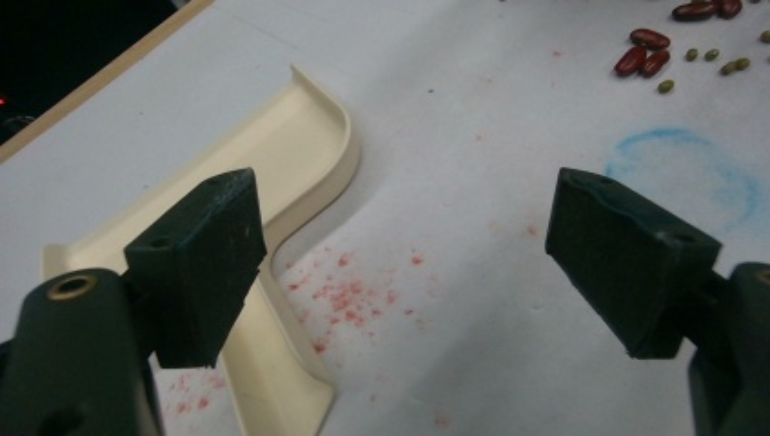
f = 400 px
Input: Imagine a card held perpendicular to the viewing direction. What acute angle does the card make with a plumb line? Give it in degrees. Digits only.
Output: 54
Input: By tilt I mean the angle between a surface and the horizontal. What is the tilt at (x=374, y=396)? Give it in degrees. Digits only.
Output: 0
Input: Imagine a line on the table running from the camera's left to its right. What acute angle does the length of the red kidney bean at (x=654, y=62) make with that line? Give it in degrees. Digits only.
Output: 39
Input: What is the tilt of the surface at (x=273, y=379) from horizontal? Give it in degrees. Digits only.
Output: 2
